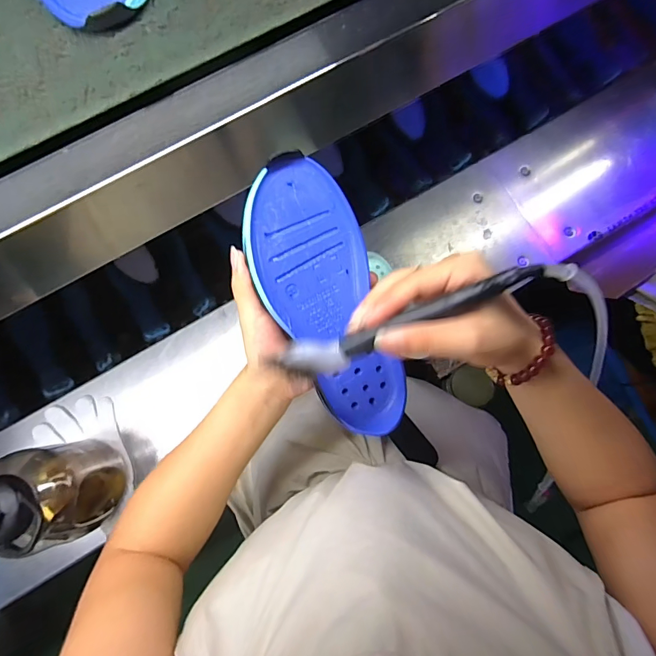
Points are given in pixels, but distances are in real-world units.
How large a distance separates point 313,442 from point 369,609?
277 millimetres

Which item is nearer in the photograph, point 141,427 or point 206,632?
point 206,632

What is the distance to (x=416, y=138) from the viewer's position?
78.6cm

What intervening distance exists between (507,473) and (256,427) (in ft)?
1.253

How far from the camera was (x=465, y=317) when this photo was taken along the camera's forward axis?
0.240m

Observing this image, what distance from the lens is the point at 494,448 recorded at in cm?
54.7

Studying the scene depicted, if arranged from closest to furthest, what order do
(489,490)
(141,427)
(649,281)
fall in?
(489,490)
(141,427)
(649,281)

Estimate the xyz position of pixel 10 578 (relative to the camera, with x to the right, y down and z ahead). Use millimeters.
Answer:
(-462, 365, 637)

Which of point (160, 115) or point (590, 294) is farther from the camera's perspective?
point (160, 115)

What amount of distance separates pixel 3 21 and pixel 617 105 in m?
0.996

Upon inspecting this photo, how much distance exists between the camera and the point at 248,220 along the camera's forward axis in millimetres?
293

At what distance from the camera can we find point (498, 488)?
47.3 centimetres

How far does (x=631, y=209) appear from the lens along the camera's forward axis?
74.8 centimetres

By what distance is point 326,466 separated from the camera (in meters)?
0.448

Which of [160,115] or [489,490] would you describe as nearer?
[160,115]

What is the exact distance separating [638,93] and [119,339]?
1116 millimetres

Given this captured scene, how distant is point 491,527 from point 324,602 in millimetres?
122

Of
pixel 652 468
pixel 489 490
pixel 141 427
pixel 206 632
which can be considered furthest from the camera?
pixel 141 427

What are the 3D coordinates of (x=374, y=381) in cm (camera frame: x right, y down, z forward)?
(3.9, 4.4, 35.0)

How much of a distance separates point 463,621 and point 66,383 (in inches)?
28.55

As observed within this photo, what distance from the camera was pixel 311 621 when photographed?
0.196m

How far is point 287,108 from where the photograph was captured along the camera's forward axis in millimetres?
671

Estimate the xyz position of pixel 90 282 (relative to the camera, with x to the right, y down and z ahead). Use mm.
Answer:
(-390, -76, 703)
